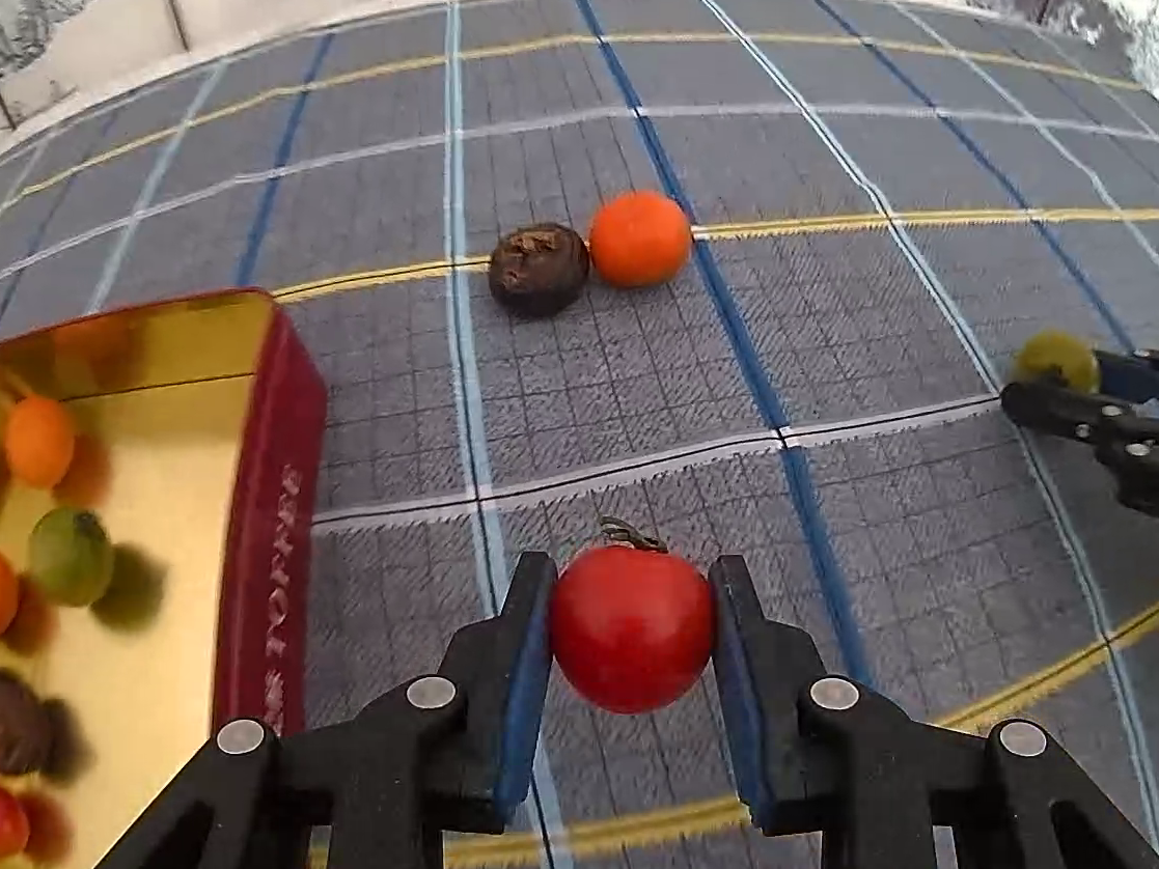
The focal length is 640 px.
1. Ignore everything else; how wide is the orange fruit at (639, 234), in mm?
Just about 39mm.
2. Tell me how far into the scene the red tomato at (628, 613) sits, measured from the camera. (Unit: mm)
It's 96mm away.
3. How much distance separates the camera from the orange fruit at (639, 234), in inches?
That's 9.2in.
